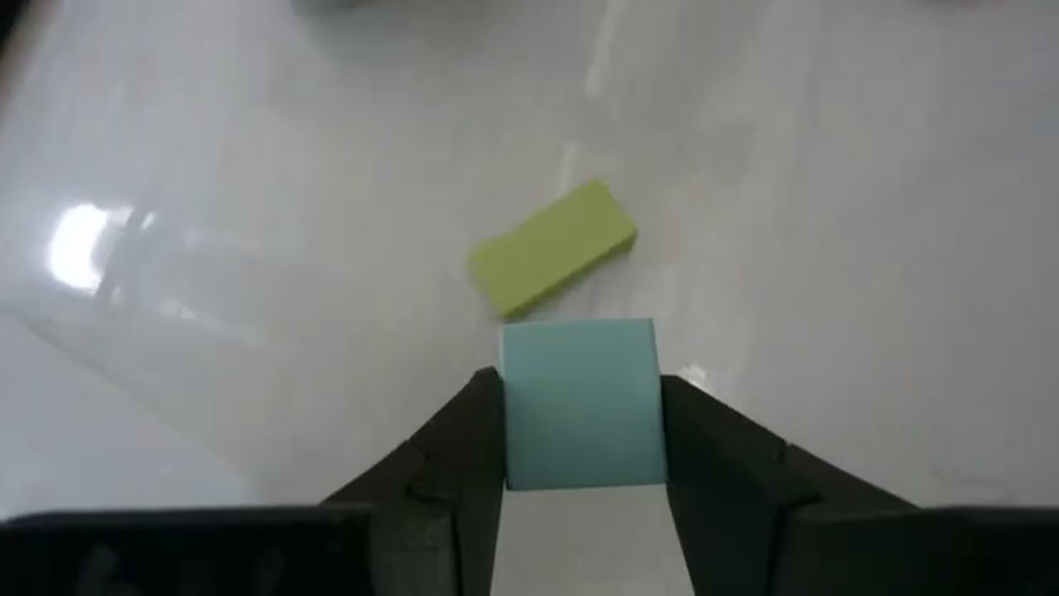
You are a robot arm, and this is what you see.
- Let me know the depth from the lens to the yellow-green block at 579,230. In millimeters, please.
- about 213 millimeters
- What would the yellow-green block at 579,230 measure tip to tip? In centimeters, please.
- about 6.4 centimeters
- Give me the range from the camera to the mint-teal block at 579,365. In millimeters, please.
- about 99 millimeters
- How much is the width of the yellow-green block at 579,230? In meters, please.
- about 0.029 meters
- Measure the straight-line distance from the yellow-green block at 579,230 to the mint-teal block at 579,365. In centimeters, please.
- about 12.1 centimeters
